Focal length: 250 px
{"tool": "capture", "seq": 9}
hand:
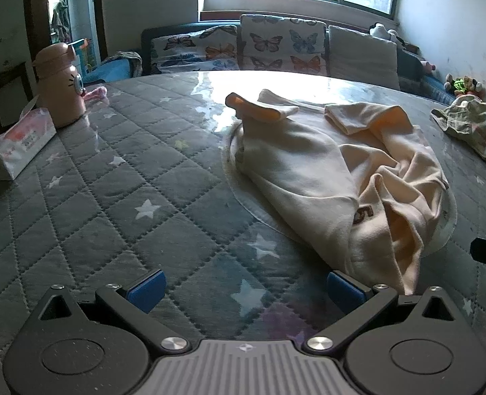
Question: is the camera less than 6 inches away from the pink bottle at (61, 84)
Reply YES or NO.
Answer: NO

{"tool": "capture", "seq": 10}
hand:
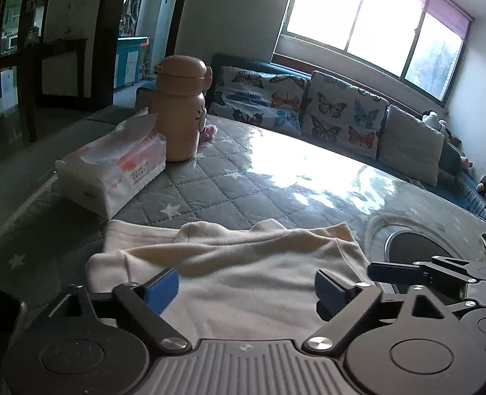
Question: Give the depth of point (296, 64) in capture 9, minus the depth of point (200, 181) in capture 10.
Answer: 47.0 inches

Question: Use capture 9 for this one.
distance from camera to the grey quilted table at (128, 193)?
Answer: Approximately 9.0 inches

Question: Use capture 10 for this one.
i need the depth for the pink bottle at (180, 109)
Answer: Approximately 12.6 inches

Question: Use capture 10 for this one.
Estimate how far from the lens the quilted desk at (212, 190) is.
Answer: Approximately 13.0 inches

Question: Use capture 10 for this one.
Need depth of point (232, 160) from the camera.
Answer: Approximately 16.1 inches

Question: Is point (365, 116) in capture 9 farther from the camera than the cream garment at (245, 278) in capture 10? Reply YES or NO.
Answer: YES

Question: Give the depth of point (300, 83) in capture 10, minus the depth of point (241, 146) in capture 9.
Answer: 51.8 inches

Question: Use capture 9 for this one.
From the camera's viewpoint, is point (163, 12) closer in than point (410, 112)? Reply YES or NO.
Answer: NO

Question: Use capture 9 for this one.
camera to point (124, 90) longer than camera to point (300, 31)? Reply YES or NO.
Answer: NO

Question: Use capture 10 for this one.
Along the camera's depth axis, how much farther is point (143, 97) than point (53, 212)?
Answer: Approximately 36.9 inches

